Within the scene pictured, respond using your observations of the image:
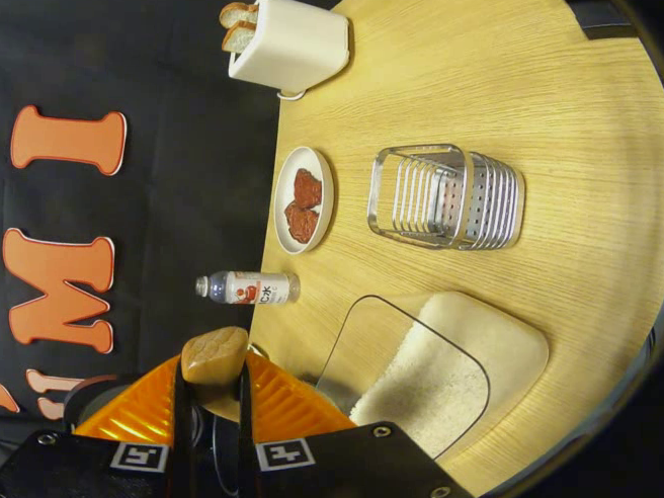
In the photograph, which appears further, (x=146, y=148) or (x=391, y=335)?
(x=146, y=148)

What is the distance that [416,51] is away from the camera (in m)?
0.321

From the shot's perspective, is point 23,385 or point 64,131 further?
point 23,385

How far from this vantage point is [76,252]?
582 millimetres

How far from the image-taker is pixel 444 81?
0.977 feet

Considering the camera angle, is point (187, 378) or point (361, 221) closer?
point (187, 378)

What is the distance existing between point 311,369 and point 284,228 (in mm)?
315

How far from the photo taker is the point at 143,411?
82 mm

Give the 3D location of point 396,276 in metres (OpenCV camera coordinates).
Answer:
(0.081, 0.039, 0.393)

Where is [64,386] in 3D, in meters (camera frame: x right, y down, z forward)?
(-0.715, 0.512, 0.636)

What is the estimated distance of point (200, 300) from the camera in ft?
2.546

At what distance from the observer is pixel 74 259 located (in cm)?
58.3

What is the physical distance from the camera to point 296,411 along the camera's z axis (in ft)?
0.318

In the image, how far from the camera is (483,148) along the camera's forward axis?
27.1cm

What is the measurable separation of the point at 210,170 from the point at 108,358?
2.127 ft

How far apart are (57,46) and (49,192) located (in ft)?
1.442

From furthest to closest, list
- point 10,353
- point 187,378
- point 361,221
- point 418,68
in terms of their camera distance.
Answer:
point 10,353 > point 361,221 > point 418,68 > point 187,378

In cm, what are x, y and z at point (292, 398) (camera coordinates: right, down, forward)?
(-0.9, 6.1, 10.6)

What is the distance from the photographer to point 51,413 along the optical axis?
2.067ft

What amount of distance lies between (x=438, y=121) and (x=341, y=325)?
340 mm

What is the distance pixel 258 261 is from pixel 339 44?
61.2 centimetres

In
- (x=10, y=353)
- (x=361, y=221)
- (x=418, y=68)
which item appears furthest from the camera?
(x=10, y=353)

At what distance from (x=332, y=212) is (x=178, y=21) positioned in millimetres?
665
